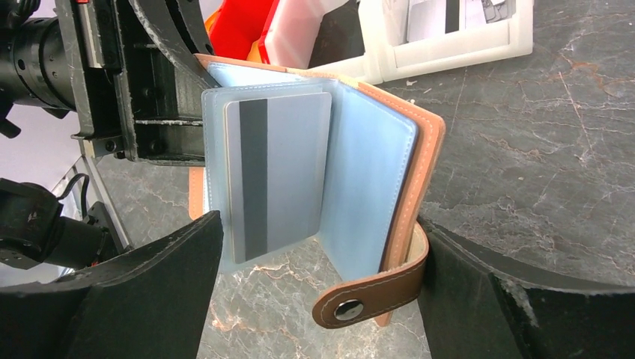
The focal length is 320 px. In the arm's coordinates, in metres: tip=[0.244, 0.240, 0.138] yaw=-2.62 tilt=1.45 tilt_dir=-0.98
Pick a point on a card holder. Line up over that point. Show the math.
Card holder: pixel (375, 165)
Going straight down, the gripper lands at: (328, 228)
Offset right in the picture ~ 0.036 m
Offset up in the picture ~ 0.007 m
Picture right, in the arm's axes = (cos(yaw), sin(yaw)) = (cos(-2.62), sin(-2.62)) = (-0.867, -0.498)
Picture up, in the arm's axes = (-sin(yaw), cos(yaw)) = (0.498, -0.867)
Move = offset right * picture right + offset up * picture up = 0.036 * (-0.867, -0.498) + 0.007 * (0.498, -0.867) = (-0.028, -0.024) m
Target = tip + move = (0.244, 0.240) + (-0.028, -0.024) = (0.216, 0.216) m
Length of the move = sqrt((-0.028)**2 + (-0.024)**2) = 0.037 m
Already lined up (within 0.02 m)? 0.037 >= 0.02, so no
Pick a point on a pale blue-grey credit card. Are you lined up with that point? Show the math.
Pale blue-grey credit card: pixel (281, 165)
Going straight down, the gripper lands at: (328, 228)
Offset right in the picture ~ -0.006 m
Offset up in the picture ~ 0.018 m
Picture right, in the arm's axes = (cos(yaw), sin(yaw)) = (cos(-2.62), sin(-2.62)) = (-0.867, -0.498)
Picture up, in the arm's axes = (-sin(yaw), cos(yaw)) = (0.498, -0.867)
Move = offset right * picture right + offset up * picture up = -0.006 * (-0.867, -0.498) + 0.018 * (0.498, -0.867) = (0.014, -0.013) m
Target = tip + move = (0.244, 0.240) + (0.014, -0.013) = (0.258, 0.227) m
Length of the move = sqrt(0.014**2 + (-0.013)**2) = 0.019 m
Lined up (within 0.02 m)? 0.019 < 0.02, so yes
